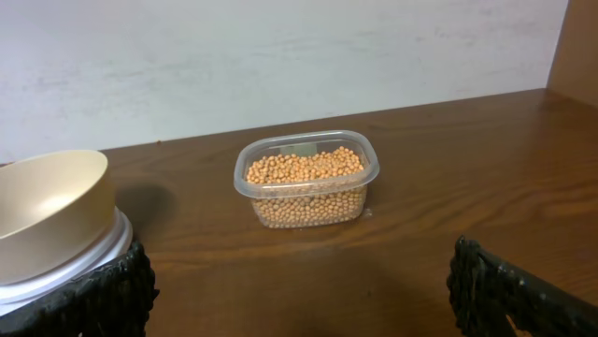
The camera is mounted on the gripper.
Tell me how far the end effector's fingertips are from the bowl at 57,190. [meters]
=> 0.41 meters
